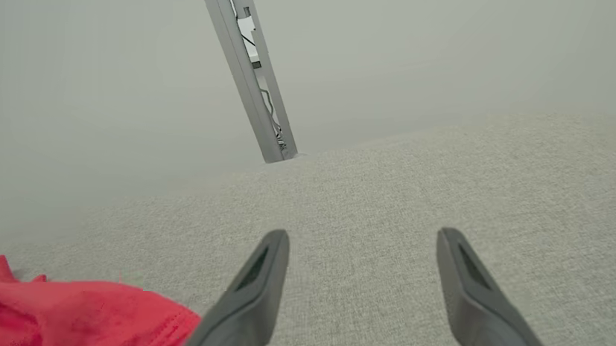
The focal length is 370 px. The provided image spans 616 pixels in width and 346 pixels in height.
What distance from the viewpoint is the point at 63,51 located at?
25.88 inches

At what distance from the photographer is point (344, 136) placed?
73.1 cm

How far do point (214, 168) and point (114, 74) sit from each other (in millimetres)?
224

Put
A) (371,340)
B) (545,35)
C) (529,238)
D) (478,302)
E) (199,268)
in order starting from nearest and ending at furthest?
(478,302), (371,340), (529,238), (199,268), (545,35)

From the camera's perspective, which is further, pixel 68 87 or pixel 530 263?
pixel 68 87

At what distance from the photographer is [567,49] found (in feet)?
2.119

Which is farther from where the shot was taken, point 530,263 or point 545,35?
point 545,35

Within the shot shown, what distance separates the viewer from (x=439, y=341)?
165mm

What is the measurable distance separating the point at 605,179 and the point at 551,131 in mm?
103

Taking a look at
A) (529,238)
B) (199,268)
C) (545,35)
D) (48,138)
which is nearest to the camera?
(529,238)

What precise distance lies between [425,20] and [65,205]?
0.770 m

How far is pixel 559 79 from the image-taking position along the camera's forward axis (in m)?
0.672

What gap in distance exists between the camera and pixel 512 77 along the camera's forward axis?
67.3cm

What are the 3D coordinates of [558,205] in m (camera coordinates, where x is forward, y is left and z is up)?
(0.232, -0.171, -0.021)

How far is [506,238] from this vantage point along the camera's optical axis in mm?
216

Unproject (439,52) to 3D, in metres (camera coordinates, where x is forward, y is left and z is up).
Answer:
(0.656, -0.234, 0.218)

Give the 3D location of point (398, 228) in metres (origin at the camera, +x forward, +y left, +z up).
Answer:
(0.249, -0.062, -0.038)

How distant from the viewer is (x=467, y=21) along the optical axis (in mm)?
633

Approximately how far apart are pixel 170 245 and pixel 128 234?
59mm

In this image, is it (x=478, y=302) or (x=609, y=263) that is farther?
(x=609, y=263)

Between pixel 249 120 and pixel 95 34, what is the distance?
26.8 cm

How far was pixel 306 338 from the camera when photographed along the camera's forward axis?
18.5cm
